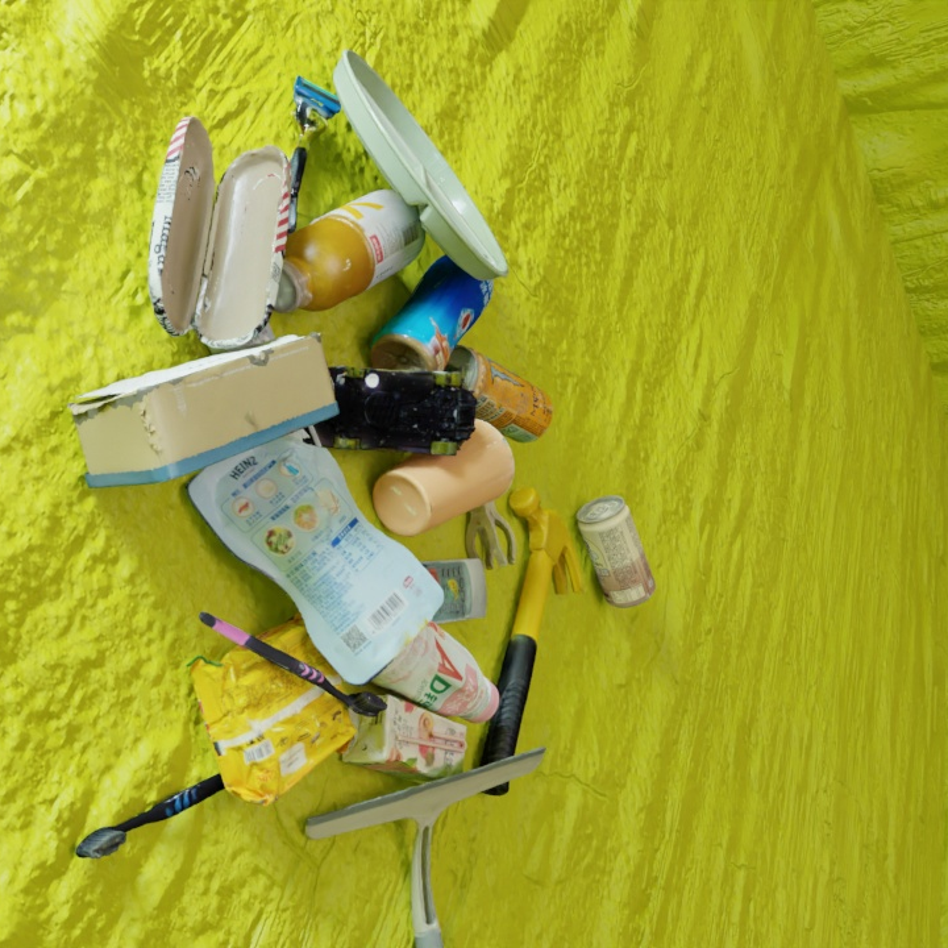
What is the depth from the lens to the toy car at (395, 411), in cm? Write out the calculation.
Edge pixels: (317, 423), (473, 431)
Actual size across the line of sight ≈ 12.7 cm
Size in pixels = √((473 − 317)² + (431 − 423)²) = 156 px
Focal length ≈ 1210 px
Depth = focal length × actual size ÷ size in pixels = 1210 × 12.7 ÷ 156 = 98.5 cm
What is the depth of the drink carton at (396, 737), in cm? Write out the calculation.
Edge pixels: (353, 717), (465, 753)
Actual size across the line of sight ≈ 9.5 cm
Size in pixels = √((465 − 353)² + (753 − 717)²) = 118 px
Depth = focal length × actual size ÷ size in pixels = 1210 × 9.5 ÷ 118 = 97.4 cm
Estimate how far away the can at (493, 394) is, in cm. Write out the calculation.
Edge pixels: (447, 363), (547, 429)
Actual size across the line of sight ≈ 11.3 cm
Size in pixels = √((547 − 447)² + (429 − 363)²) = 120 px
Depth = focal length × actual size ÷ size in pixels = 1210 × 11.3 ÷ 120 = 113.9 cm
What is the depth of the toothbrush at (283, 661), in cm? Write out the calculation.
Edge pixels: (198, 618), (385, 709)
Actual size across the line of sight ≈ 14.3 cm
Size in pixels = √((385 − 198)² + (709 − 618)²) = 208 px
Depth = focal length × actual size ÷ size in pixels = 1210 × 14.3 ÷ 208 = 83.2 cm
